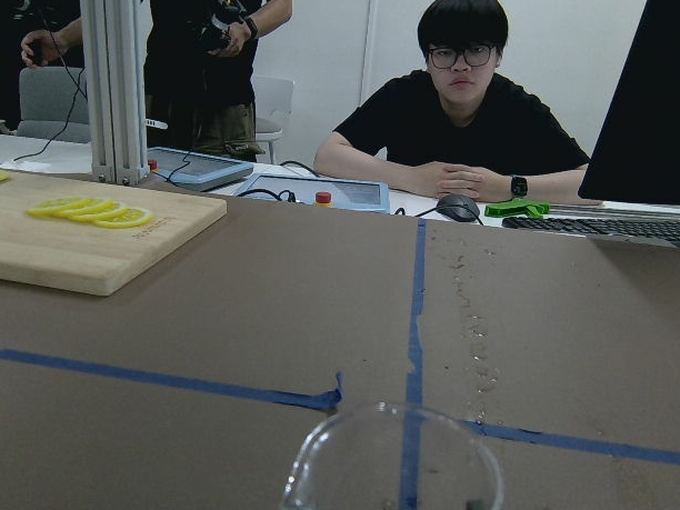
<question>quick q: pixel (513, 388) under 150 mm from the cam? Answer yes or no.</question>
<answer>No.</answer>
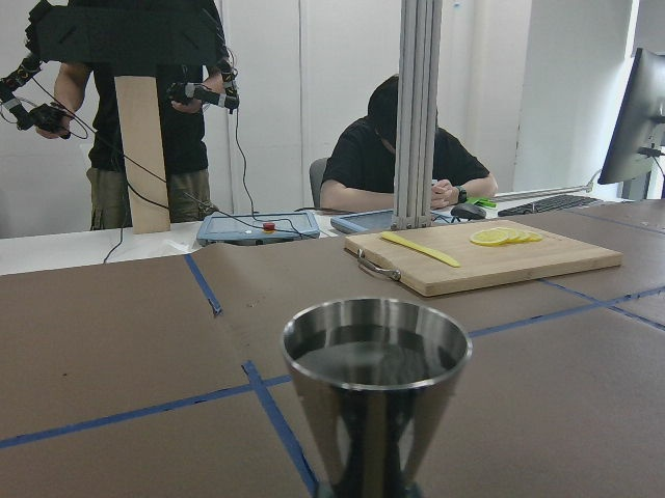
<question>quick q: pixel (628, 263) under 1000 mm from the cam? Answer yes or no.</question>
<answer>Yes.</answer>
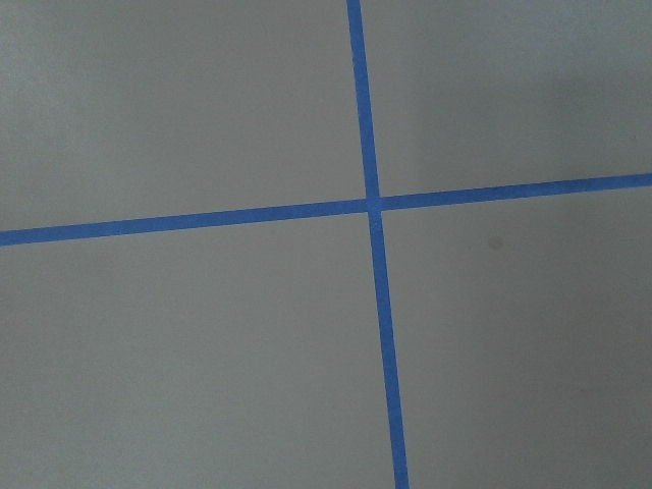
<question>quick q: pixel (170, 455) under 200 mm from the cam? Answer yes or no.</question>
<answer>No.</answer>
